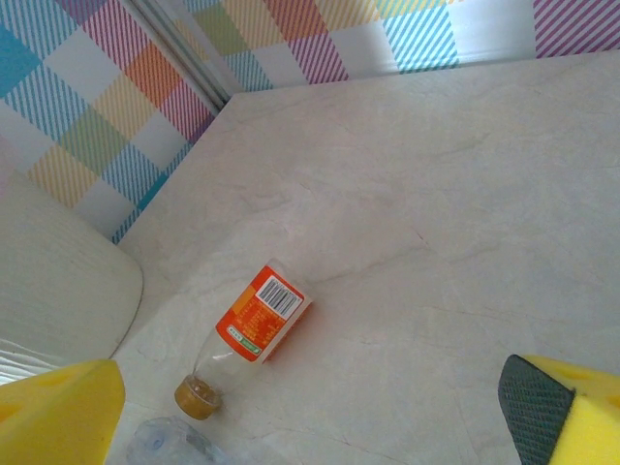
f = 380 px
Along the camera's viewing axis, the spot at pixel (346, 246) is 406 millimetres out.
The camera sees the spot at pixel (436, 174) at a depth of 402 millimetres.
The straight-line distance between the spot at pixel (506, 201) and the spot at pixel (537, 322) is 117 millimetres.
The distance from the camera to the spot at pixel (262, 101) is 706 millimetres.
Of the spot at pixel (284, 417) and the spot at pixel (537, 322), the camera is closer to the spot at pixel (537, 322).
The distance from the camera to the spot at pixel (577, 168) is 329 millimetres.
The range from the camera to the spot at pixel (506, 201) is 345 millimetres.
